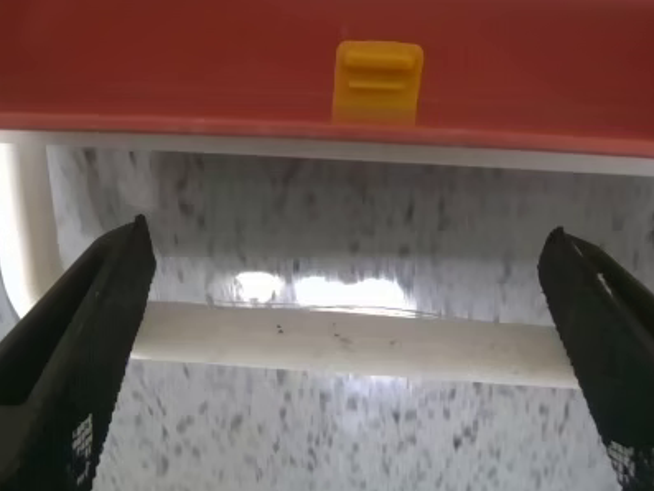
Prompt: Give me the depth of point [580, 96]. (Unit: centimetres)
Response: 14 centimetres, roughly.

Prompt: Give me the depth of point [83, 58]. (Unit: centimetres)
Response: 13 centimetres, roughly.

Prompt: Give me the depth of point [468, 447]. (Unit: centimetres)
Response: 17 centimetres, roughly.

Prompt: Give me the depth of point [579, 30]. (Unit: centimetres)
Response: 14 centimetres, roughly.

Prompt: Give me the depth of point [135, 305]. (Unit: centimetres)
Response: 11 centimetres, roughly.

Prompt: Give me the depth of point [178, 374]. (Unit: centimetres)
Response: 16 centimetres, roughly.

